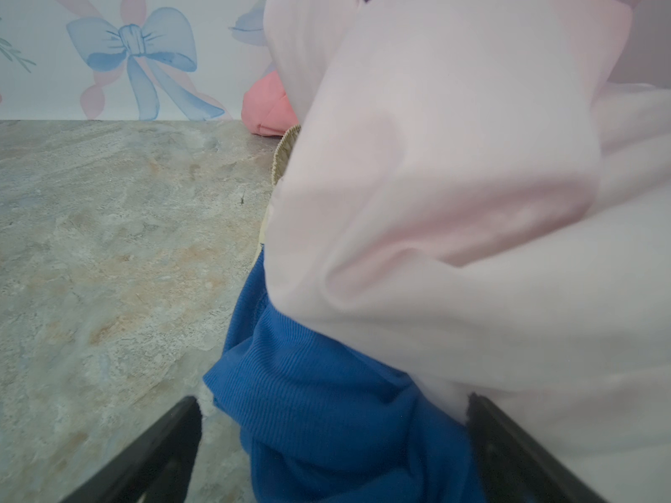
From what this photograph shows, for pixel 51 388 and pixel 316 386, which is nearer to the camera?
pixel 316 386

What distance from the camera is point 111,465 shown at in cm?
6.5

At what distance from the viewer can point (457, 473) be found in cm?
10.1

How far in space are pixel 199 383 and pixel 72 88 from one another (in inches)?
16.91

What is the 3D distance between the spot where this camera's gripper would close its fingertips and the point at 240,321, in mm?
96

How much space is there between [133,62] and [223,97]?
10.8 centimetres

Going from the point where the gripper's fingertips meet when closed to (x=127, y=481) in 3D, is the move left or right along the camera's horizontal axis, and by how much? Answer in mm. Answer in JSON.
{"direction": "left", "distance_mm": 45}

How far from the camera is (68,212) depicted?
0.262 m

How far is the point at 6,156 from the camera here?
313 mm

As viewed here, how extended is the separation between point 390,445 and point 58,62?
52.5 cm

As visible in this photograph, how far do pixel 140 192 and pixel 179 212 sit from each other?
0.055m

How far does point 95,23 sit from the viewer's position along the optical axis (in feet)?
1.079

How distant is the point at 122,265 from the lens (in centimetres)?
22.7

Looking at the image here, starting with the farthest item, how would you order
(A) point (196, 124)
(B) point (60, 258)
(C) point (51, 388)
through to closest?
(A) point (196, 124) > (B) point (60, 258) > (C) point (51, 388)

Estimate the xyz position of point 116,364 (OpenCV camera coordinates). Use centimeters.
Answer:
(-13.7, 6.7, 17.8)

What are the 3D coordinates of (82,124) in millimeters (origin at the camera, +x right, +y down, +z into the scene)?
(-321, -151, 360)

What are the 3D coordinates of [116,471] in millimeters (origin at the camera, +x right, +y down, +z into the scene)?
(-49, 46, 64)

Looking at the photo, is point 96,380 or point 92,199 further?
point 92,199

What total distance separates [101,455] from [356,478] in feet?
0.448

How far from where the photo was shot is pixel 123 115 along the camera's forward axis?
1.303 ft

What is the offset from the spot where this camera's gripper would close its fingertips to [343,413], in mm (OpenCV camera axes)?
(3, 13, 24)

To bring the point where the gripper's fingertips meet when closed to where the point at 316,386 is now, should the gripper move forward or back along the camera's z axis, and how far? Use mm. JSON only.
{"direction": "forward", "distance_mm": 30}

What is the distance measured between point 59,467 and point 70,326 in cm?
8.3

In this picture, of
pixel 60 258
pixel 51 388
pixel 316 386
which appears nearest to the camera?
pixel 316 386

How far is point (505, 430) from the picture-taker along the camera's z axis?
7.6 centimetres

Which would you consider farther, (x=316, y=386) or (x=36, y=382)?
(x=36, y=382)

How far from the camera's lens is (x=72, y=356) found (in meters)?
0.181
